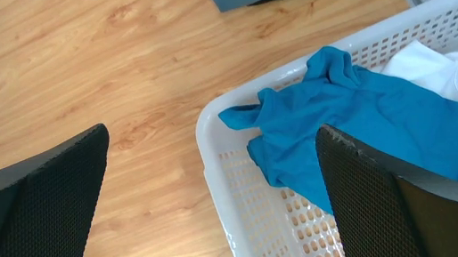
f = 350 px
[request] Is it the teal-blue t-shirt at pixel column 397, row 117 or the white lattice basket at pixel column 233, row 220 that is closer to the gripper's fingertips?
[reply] The white lattice basket
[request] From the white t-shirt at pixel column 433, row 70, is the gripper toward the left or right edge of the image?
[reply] Left
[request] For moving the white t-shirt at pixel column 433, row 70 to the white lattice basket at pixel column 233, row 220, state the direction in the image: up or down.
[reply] Down
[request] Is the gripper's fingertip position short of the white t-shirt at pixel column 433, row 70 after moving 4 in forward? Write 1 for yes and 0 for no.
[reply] 1
